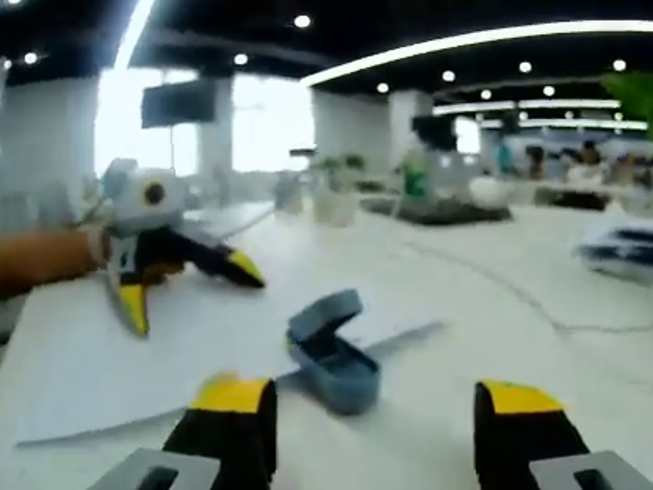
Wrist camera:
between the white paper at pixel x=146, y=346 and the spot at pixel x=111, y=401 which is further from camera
The white paper at pixel x=146, y=346 lies farther out.
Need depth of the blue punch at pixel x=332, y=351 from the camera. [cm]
I'd say 17.9 centimetres.
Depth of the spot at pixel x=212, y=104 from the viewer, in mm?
About 2093 millimetres.
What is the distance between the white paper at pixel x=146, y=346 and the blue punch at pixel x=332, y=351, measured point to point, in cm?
Around 14.1 centimetres.
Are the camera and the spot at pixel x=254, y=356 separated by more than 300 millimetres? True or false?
false
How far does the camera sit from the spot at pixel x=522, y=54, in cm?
The camera is 374.1 centimetres from the spot at pixel x=522, y=54.
